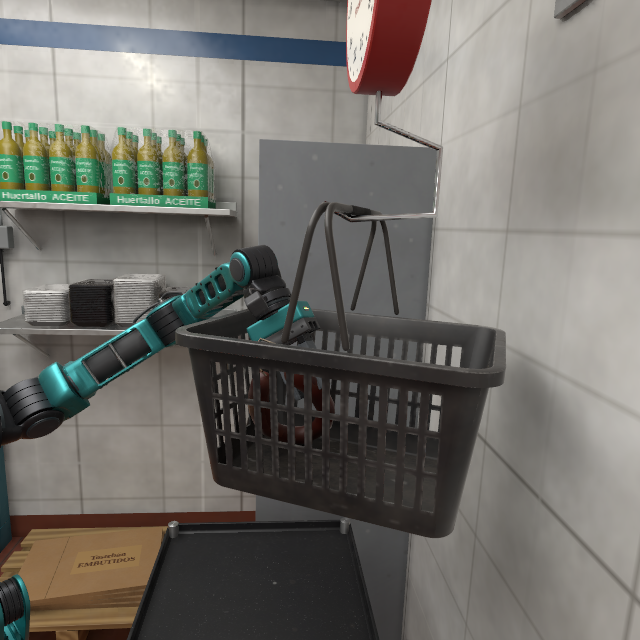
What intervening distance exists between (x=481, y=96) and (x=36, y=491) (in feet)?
8.59

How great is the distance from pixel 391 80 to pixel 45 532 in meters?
2.56

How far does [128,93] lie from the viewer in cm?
213.1

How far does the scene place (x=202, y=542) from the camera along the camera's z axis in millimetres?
1159

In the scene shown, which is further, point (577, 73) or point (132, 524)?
point (132, 524)

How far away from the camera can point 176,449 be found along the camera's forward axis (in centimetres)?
246.0

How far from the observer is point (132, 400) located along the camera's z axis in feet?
7.85

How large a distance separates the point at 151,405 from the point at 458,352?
178.1 cm

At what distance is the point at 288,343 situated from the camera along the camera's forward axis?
0.76 metres

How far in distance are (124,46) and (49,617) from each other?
230.7cm

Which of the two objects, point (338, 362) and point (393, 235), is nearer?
point (338, 362)

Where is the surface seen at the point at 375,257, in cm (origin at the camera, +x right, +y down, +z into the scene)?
(14.5, -16.3, 127.4)

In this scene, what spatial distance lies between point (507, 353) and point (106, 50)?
83.82 inches

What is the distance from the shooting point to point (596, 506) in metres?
0.61

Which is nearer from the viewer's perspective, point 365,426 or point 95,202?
point 365,426

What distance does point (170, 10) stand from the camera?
2084mm

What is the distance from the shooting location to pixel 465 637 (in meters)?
1.01

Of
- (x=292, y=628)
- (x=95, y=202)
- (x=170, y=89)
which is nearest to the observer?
(x=292, y=628)

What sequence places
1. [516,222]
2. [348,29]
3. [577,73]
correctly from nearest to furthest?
[577,73] → [348,29] → [516,222]

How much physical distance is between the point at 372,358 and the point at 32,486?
2.52 m

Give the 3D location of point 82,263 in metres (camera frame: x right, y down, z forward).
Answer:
(-1.093, -0.260, 2.250)

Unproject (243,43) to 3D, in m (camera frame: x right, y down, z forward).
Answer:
(-0.333, -1.205, 2.130)

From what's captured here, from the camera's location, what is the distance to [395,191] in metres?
1.25
